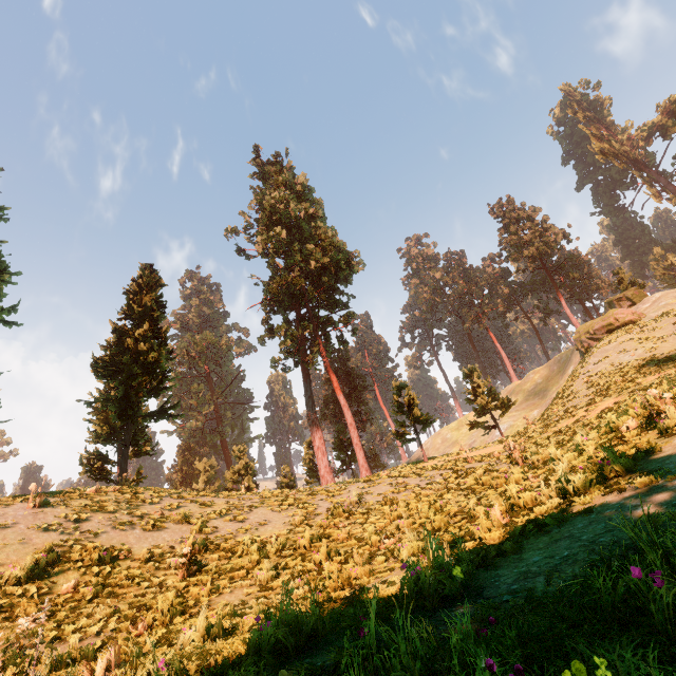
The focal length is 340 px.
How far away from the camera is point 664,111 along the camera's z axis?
208 ft

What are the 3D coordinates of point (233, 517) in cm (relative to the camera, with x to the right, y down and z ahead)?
(-384, 661, 1248)

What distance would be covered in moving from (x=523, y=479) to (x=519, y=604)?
817cm

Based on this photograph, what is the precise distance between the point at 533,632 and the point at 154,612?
777cm

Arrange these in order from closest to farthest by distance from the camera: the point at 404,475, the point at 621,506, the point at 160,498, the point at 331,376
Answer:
the point at 621,506
the point at 160,498
the point at 404,475
the point at 331,376

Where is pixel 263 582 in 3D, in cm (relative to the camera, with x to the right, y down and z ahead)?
(-165, 541, 748)

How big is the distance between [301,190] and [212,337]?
31.6m

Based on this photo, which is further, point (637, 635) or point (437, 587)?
point (437, 587)

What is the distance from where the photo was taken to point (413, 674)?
1873 mm

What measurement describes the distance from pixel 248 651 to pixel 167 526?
34.2 ft

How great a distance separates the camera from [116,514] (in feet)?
38.2

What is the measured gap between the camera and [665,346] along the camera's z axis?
2156cm

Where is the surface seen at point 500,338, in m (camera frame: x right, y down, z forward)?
(36.13, 0.12, 75.31)

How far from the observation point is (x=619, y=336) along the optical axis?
88.0ft

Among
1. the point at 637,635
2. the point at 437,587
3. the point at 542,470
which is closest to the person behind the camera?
the point at 637,635

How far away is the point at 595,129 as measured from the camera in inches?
2726

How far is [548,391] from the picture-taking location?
4419 cm

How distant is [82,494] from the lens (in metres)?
13.0

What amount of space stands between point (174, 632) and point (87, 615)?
2.69 metres

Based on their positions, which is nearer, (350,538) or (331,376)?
(350,538)

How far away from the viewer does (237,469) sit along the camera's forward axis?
34.6 meters

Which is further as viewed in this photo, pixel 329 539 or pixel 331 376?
pixel 331 376

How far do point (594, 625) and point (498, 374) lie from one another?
78.9m
